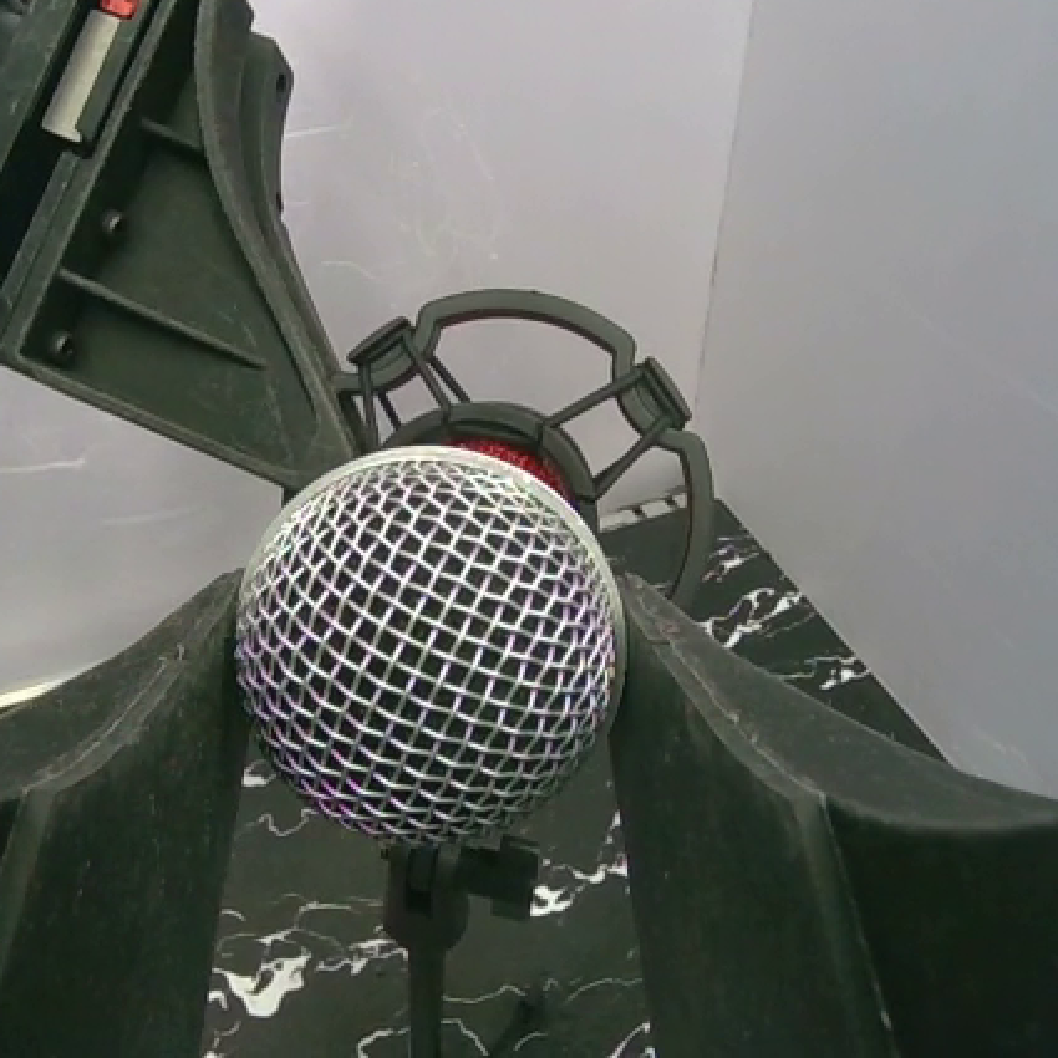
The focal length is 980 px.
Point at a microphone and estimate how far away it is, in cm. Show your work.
Location: (431, 611)
Edge pixels: (430, 446), (430, 847)
Apparent size = 847 − 446 = 401 px
Actual size ≈ 4.9 cm
Distance = focal length × actual size ÷ apparent size = 980 × 4.9 ÷ 401 = 12.0 cm
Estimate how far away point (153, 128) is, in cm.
21.2
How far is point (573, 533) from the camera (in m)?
0.122
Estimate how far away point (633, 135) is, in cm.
61.1
